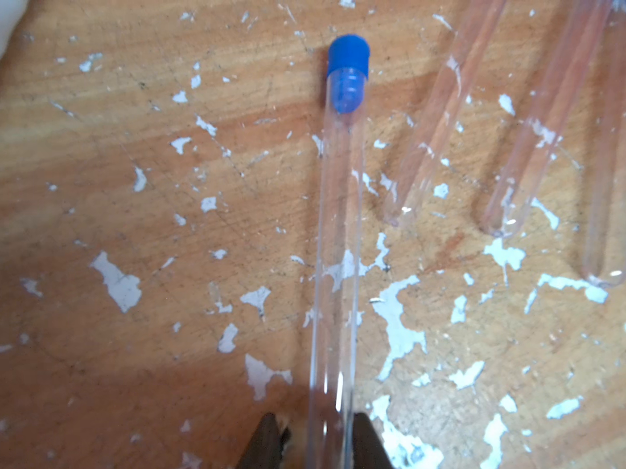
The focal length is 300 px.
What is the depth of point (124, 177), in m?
0.098
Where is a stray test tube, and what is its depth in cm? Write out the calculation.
Pixel: (520, 175)
Edges: (531, 109), (565, 123)
Size in the image = sqrt((565 - 531)**2 + (123 - 109)**2) = 37 px
Physical size ~ 1.6 cm
Distance = focal length * physical size / size in the image = 300 * 1.6 / 37 = 13.0 cm
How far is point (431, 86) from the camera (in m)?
0.120
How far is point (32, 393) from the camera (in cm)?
8.6
